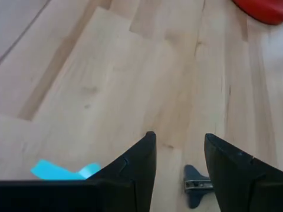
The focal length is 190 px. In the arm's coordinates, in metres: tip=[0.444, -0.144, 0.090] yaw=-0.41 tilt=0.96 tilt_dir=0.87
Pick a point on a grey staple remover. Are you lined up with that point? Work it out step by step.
Grey staple remover: at (195, 184)
Going straight down, the gripper lands at: (134, 176)
Offset right in the picture ≈ 0.061 m
Offset up in the picture ≈ -0.005 m
Picture right, in the arm's axes = (cos(yaw), sin(yaw)) = (cos(-0.41), sin(-0.41)) = (0.917, -0.399)
Picture up, in the arm's axes = (-sin(yaw), cos(yaw)) = (0.399, 0.917)
Move = offset right × picture right + offset up × picture up = 0.061 × (0.917, -0.399) + (-0.005) × (0.399, 0.917) = (0.054, -0.029) m
New position = tip + move = (0.444, -0.144) + (0.054, -0.029) = (0.498, -0.173) m
Length of the move = √(0.054² + (-0.029)²) = 0.061 m
Lined up (within 0.02 m)? 0.061 ≥ 0.02, so no
